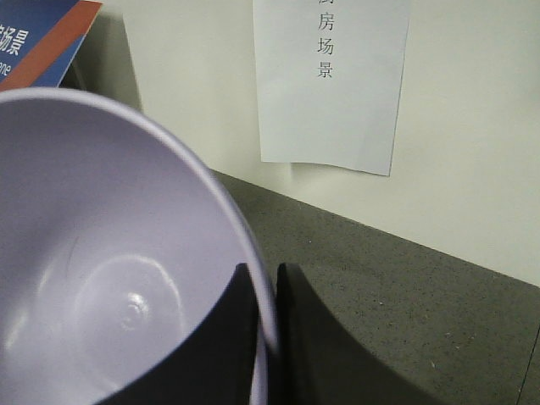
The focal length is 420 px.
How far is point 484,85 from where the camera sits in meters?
0.49

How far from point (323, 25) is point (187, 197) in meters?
0.48

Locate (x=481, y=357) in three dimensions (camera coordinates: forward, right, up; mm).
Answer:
(500, 245, -180)

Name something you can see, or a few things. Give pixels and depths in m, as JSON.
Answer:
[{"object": "lavender bowl", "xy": [101, 279], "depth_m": 0.162}]

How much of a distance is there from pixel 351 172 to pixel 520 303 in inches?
11.34

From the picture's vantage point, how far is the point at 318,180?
2.396ft

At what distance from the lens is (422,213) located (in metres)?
0.63

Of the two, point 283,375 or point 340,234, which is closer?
point 283,375

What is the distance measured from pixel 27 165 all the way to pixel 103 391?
0.08 meters

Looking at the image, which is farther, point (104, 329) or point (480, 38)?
point (480, 38)

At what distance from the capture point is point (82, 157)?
0.14m

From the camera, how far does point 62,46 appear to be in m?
0.77

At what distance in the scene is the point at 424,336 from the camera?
0.53 m

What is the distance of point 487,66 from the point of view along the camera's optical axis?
474mm

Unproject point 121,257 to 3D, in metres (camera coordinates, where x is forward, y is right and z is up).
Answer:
(0.162, -0.056, -0.021)

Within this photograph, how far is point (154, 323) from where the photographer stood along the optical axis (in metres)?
0.16

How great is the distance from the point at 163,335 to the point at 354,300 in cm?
46.3

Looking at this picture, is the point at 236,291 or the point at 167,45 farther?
the point at 167,45
